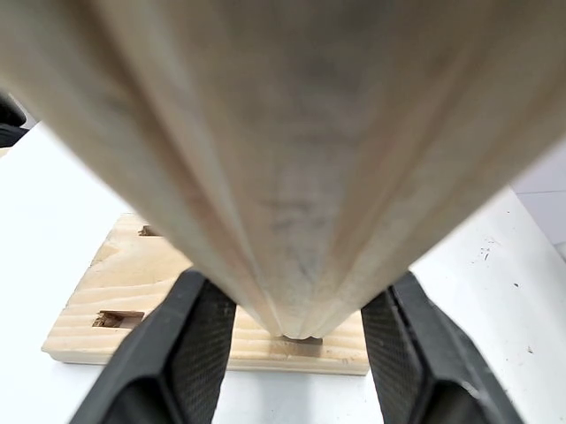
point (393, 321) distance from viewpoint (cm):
6.2
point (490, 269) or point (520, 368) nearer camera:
point (520, 368)
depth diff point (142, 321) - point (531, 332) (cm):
-13.5
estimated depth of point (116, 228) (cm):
19.6
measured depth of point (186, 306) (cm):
6.2
